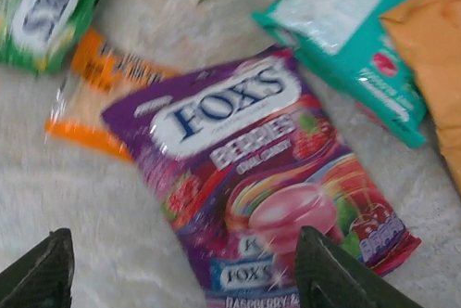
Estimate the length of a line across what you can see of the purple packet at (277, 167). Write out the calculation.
Real size ~ 11.5 cm
Edge pixels: (177, 237), (335, 128)
Apparent size = sqrt((335 - 177)**2 + (237 - 128)**2) = 192 px
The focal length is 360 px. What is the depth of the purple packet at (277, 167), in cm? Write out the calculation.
Distance = focal length * real size / apparent size = 360 * 11.5 / 192 = 21.6 cm
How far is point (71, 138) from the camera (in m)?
0.23
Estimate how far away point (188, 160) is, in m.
0.20
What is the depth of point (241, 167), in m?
0.20
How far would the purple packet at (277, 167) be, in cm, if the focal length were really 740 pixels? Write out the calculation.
Distance = focal length * real size / apparent size = 740 * 11.5 / 192 = 44.3 cm
